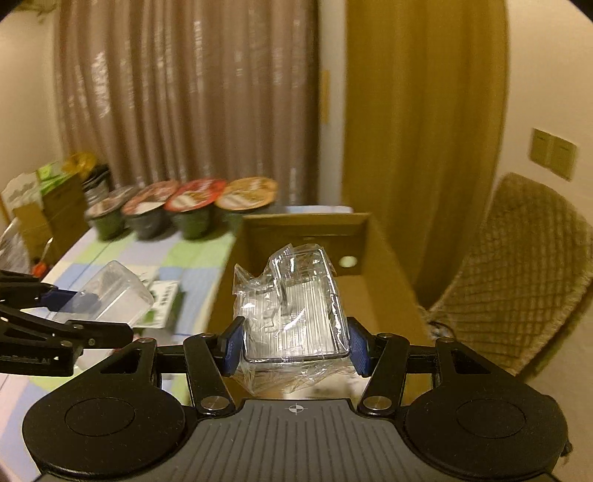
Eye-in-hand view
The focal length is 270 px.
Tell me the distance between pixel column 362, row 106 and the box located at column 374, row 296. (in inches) ~18.9 in
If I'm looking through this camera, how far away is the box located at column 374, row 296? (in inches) ~17.0 in
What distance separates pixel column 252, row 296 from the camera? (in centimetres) ~14.5 cm
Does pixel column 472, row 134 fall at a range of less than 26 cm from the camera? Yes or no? no
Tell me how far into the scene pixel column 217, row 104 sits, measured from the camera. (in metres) ~1.352 m
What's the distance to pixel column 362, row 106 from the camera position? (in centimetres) ~61.2 cm
